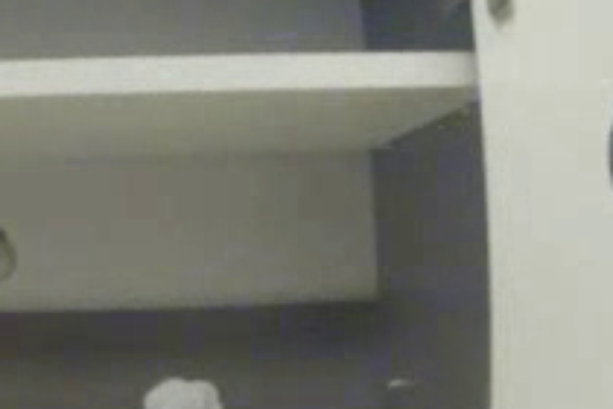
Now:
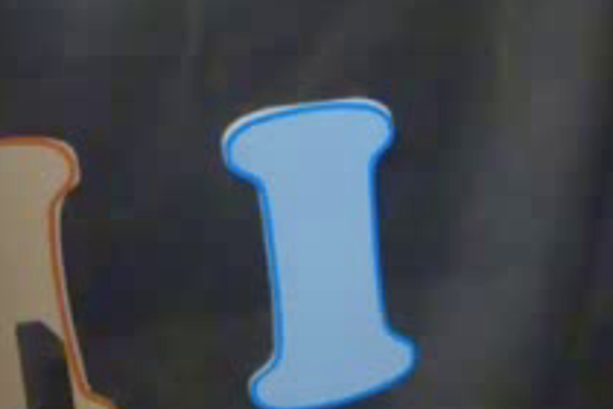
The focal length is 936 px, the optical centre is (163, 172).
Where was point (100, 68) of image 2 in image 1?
hidden
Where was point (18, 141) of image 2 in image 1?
hidden
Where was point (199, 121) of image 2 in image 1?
out of view
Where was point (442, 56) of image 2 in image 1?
out of view
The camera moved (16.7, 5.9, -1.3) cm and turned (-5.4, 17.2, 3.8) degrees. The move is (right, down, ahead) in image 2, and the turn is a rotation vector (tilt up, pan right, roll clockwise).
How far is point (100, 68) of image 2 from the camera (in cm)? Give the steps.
Match in image 1: hidden, so can't triangulate
Depth by eye: about 74.8 cm
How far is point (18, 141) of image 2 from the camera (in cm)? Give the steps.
Match in image 1: hidden, so can't triangulate
Depth by eye: about 74.5 cm
